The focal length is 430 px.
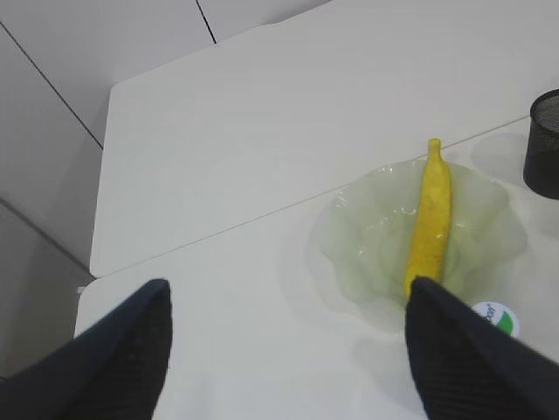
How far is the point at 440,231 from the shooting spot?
50.3cm

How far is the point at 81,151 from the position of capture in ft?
3.864

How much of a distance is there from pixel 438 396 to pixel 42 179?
1310 mm

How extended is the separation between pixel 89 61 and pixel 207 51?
0.904 feet

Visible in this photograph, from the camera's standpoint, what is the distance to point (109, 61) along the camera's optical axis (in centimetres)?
103.1

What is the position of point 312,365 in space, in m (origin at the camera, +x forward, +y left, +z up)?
(0.479, -0.035, -0.188)

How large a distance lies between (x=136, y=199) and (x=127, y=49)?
44.7 centimetres

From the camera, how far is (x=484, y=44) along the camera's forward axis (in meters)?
0.764

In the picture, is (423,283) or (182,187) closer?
(423,283)

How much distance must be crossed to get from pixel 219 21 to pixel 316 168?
54.2 cm

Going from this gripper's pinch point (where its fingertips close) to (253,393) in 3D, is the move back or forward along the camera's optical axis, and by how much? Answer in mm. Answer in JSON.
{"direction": "forward", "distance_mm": 358}

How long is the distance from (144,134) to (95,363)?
86.6 centimetres

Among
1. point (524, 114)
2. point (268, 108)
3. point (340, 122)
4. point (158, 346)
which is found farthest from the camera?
point (268, 108)

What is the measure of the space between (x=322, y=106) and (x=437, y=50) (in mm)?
234

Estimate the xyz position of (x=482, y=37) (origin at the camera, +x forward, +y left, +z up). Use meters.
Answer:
(0.777, -0.363, 0.284)

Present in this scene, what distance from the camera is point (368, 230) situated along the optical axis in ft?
1.836

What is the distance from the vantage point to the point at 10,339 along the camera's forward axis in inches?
45.45

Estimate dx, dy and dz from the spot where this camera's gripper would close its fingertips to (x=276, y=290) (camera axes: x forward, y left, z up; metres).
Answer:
(0.434, 0.007, -0.091)

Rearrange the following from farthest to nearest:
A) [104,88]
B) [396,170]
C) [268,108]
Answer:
[104,88]
[268,108]
[396,170]

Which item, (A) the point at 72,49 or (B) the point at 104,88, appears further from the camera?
(B) the point at 104,88

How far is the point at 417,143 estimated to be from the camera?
2.148ft

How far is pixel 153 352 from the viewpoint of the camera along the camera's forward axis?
0.105m

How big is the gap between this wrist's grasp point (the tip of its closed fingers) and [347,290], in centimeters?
36.3

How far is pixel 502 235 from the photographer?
47.1cm

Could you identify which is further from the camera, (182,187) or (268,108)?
(268,108)

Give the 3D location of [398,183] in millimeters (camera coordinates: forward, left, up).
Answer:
(562, -155, 17)

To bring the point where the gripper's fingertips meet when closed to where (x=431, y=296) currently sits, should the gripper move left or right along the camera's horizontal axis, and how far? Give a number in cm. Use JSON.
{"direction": "right", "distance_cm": 3.4}
